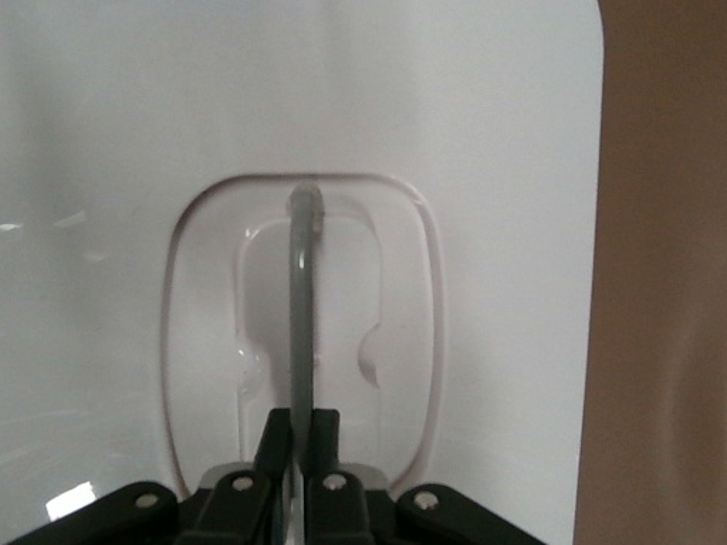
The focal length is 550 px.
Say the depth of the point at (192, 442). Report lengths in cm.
roughly 18.6 cm

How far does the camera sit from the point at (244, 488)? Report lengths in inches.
roughly 4.6 in

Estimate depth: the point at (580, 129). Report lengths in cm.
roughly 19.9 cm

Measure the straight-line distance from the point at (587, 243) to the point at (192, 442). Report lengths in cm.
roughly 15.9 cm

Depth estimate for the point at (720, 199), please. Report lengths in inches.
roughly 19.6 in

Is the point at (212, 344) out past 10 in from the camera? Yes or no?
no

